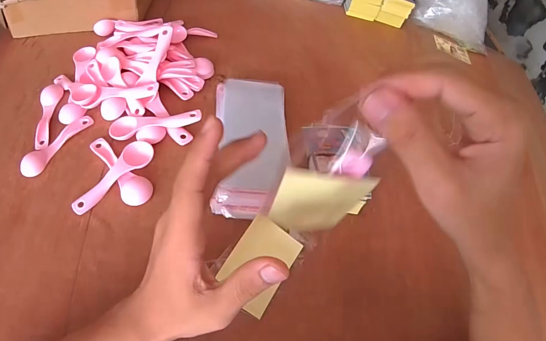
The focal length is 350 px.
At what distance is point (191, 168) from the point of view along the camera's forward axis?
0.623 ft

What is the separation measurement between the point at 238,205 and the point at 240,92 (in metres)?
0.16

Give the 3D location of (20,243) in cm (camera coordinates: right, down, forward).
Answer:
(-28.0, 6.9, 31.4)

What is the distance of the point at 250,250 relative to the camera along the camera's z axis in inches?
13.51

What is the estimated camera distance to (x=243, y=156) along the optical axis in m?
0.23

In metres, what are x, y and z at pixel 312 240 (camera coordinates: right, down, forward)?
(0.044, 0.076, 0.380)

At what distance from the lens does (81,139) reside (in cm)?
39.7

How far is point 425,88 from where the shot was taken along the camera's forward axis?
5.91 inches

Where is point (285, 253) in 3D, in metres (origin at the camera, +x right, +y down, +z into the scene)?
(0.013, 0.084, 0.354)

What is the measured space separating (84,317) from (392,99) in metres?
0.32

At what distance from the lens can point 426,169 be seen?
152mm

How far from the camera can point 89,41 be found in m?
0.51

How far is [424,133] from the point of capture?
152mm

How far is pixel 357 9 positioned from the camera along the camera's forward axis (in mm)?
663
